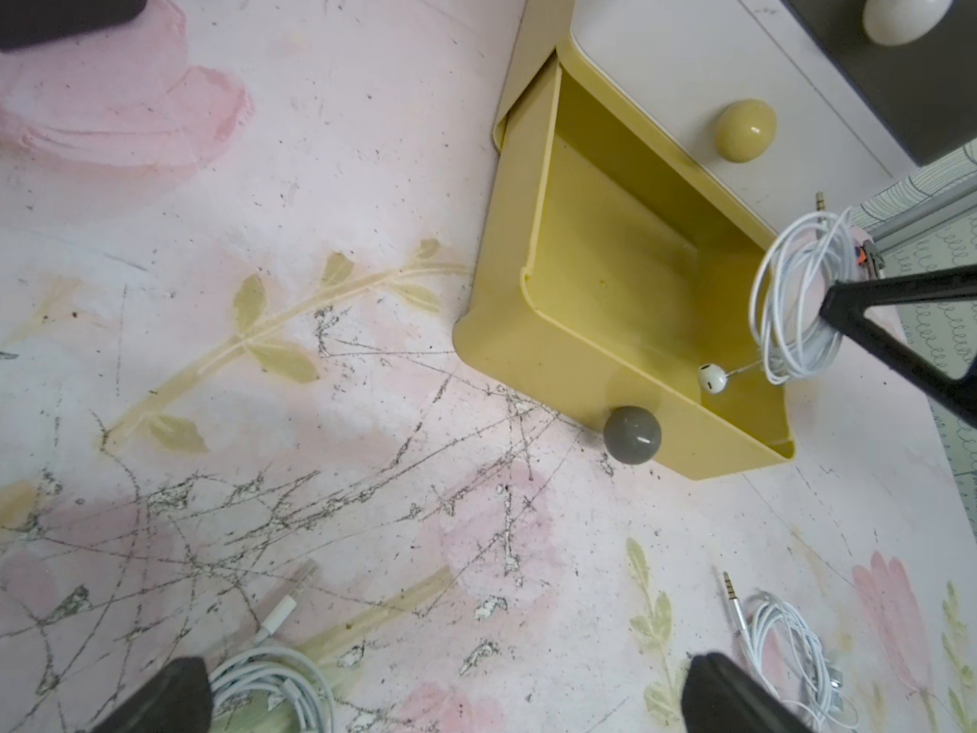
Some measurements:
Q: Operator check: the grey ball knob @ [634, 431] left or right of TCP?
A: right
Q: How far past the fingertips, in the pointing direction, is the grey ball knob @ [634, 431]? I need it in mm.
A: approximately 160 millimeters
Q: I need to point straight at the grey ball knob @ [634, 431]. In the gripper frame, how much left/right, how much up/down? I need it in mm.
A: right 95 millimeters and down 41 millimeters
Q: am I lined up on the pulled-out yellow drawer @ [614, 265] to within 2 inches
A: no
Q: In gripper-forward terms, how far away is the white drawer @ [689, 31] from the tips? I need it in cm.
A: approximately 23.4 centimeters
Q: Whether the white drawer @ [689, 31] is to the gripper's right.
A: yes
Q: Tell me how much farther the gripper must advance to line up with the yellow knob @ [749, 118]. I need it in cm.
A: approximately 22.9 centimeters
